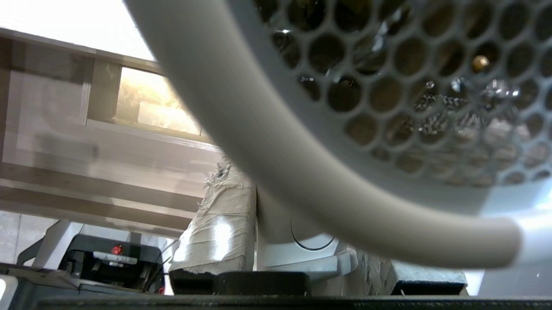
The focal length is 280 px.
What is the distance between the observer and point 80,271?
838 millimetres

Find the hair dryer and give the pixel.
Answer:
[344, 128]

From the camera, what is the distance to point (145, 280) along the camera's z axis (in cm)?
86.1

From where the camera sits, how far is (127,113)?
2.320 ft

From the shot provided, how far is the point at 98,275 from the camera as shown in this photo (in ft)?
2.773
